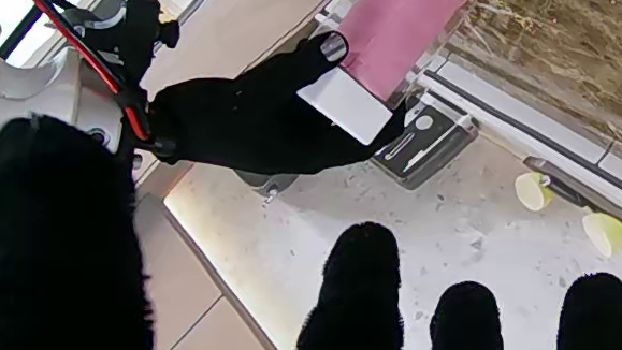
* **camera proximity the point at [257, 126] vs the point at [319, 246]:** The point at [257, 126]
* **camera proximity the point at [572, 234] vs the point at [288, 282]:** The point at [572, 234]
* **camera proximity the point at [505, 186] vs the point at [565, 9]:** The point at [565, 9]
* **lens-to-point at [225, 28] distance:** 37.6 in
